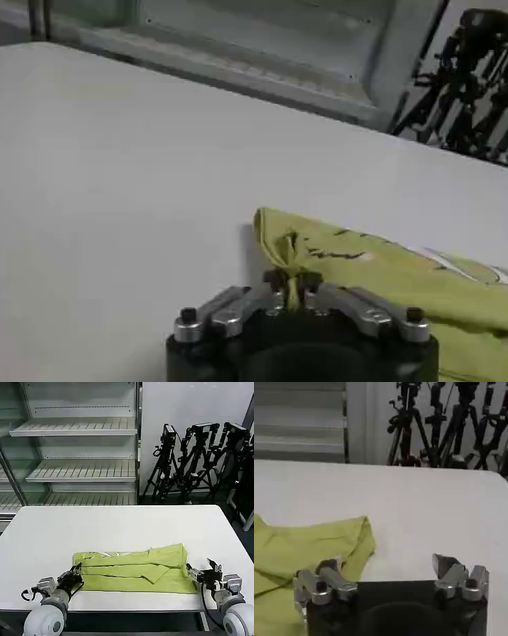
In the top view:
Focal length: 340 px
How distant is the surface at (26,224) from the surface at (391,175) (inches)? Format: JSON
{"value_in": 13.4}
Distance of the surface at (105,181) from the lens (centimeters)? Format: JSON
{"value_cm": 26.5}
